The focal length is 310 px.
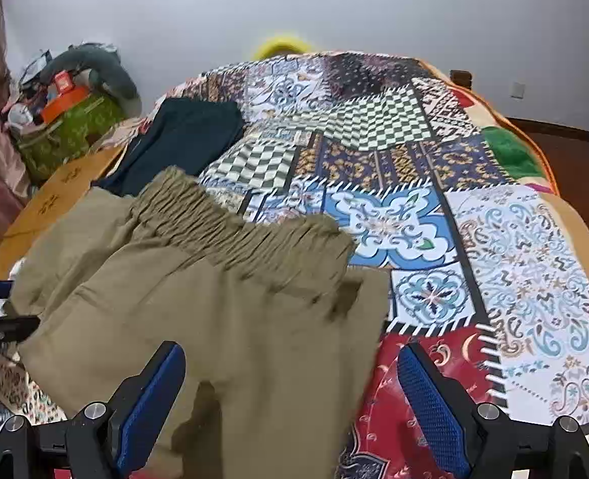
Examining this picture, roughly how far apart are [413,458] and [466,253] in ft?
0.573

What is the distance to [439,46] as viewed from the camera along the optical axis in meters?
1.208

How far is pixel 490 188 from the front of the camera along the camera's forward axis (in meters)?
0.287

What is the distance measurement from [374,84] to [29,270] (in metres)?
0.656

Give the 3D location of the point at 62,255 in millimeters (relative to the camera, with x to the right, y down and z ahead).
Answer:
(-197, 9, 213)

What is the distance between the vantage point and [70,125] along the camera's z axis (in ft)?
3.903

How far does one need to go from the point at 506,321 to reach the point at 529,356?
0.108 feet

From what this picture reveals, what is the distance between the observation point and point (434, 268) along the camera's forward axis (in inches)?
9.86

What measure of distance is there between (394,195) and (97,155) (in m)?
0.887

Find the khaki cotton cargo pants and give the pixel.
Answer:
[208,315]

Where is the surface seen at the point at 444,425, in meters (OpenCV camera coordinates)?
(0.041, 0.049, 0.067)

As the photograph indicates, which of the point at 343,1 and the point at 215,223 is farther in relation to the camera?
the point at 343,1

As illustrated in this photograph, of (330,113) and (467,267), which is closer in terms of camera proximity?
(467,267)

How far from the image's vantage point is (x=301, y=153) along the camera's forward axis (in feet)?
1.322

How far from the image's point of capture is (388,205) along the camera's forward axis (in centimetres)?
34.4

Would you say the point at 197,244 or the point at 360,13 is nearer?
the point at 197,244

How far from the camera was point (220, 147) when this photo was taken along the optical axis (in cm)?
50.6

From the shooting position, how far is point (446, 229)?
273 mm
